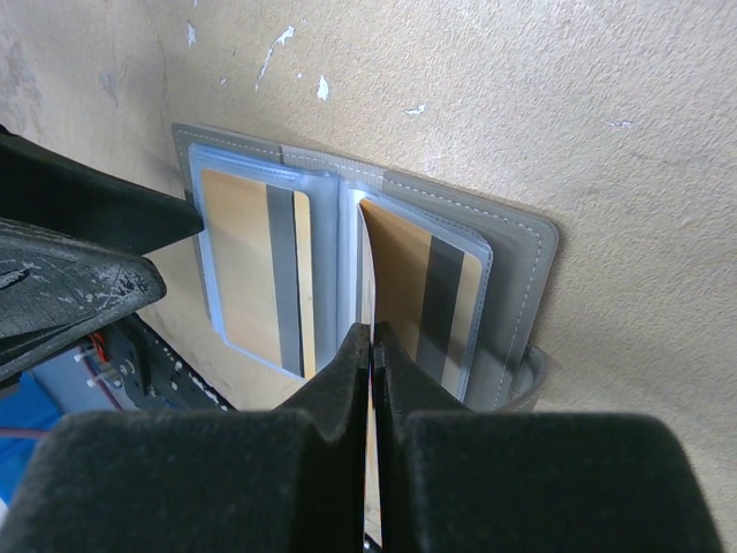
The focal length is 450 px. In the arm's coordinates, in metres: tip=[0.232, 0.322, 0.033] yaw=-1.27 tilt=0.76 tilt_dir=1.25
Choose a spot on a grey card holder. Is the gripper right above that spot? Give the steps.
Grey card holder: at (508, 369)
Where the gripper would land: (398, 311)
Error right in the image: about 0.040 m
Error up in the image: about -0.010 m
Image right, in the arm's axes = (cos(yaw), sin(yaw)) = (cos(-1.27), sin(-1.27)) = (0.296, -0.955)
Image up, in the arm's axes = (-sin(yaw), cos(yaw)) = (0.955, 0.296)
Move = error right * image right + error up * image up = 0.040 * (0.296, -0.955) + (-0.010) * (0.955, 0.296) = (0.002, -0.041) m
Goal = tip + move = (0.232, 0.322) + (0.002, -0.041) = (0.234, 0.281) m
Distance to move = sqrt(0.002^2 + (-0.041)^2) = 0.041 m
Lined up (within 0.02 m)? 0.041 >= 0.02, so no
